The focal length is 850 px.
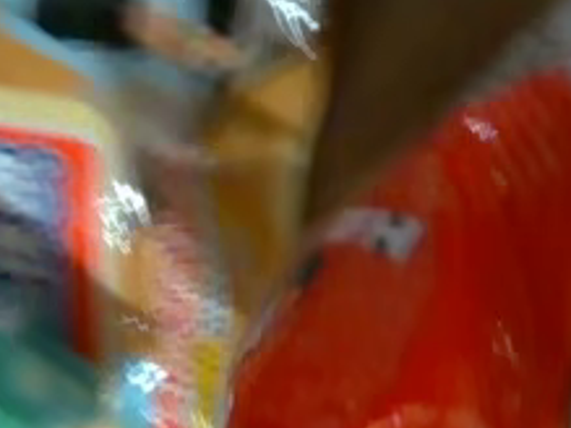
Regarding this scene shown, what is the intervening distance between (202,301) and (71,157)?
4.1cm

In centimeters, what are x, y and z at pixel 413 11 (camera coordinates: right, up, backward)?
(3.1, 4.9, -20.8)

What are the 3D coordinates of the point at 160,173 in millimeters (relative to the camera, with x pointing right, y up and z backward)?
(-27, 9, -182)

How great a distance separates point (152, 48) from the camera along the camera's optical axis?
7.16 inches

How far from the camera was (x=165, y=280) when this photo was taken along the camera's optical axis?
0.182m

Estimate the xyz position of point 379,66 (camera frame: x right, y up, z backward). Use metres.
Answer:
(0.023, 0.036, -0.209)

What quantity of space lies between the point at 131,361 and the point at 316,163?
0.217 feet

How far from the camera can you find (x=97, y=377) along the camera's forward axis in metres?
0.183

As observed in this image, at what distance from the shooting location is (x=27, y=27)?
18.2 centimetres

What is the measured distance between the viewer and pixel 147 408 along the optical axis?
185mm

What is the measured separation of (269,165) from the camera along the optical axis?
0.192 meters

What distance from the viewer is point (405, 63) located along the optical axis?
208 millimetres

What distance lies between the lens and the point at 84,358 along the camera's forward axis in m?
0.183

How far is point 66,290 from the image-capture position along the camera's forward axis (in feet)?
0.597
